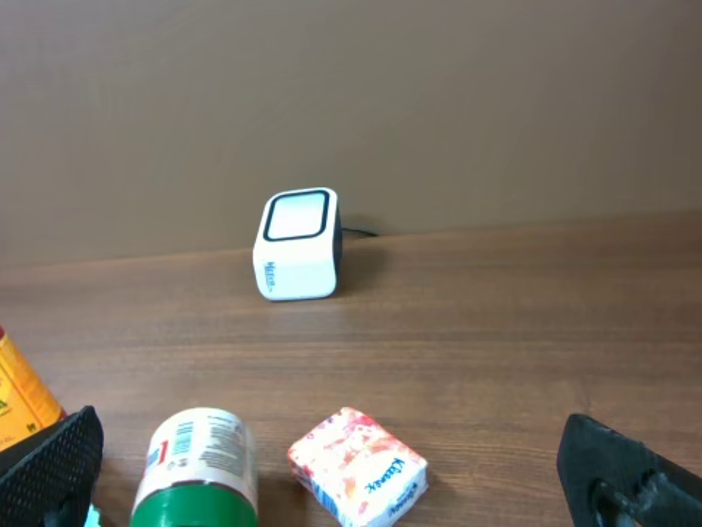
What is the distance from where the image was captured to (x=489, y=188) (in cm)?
58.6

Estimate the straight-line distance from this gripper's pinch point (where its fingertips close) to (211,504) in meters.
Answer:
0.174

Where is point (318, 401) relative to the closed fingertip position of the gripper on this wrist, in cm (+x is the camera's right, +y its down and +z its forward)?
(-2.2, 7.3, 27.5)

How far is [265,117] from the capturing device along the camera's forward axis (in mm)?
586

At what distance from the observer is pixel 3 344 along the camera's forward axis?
0.292m

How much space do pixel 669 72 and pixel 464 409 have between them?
1.386 feet

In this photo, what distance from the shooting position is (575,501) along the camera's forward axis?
9.1 cm

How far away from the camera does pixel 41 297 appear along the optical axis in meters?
0.634

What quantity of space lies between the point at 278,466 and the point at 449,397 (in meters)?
0.132

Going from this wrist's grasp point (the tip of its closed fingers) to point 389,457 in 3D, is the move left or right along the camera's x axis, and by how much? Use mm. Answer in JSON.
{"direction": "right", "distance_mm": 27}

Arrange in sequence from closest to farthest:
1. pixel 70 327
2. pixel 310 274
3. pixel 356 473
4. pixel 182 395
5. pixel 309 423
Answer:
pixel 356 473, pixel 309 423, pixel 182 395, pixel 310 274, pixel 70 327

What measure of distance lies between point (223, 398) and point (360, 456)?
0.157m

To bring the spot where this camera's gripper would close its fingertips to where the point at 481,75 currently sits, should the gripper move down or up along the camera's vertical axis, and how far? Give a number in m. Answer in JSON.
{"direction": "up", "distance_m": 0.242}

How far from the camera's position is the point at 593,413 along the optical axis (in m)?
0.320

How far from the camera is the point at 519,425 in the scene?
0.320m

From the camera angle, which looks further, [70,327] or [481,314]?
[70,327]

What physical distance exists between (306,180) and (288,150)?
0.148 feet

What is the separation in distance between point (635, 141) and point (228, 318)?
1.604ft

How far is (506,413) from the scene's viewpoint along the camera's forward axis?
33.1cm

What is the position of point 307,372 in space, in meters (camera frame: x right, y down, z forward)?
(-0.037, 0.093, 0.404)

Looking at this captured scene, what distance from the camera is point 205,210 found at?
0.661 m

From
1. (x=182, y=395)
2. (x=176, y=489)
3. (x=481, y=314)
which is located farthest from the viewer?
(x=481, y=314)

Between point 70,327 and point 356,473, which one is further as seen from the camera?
point 70,327

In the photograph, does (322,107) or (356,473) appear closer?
(356,473)

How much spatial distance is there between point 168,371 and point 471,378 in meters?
0.272

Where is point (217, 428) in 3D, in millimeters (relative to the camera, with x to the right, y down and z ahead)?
(-79, 97, 276)

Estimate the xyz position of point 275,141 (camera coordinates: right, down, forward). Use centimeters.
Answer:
(-9.6, -15.5, 59.8)
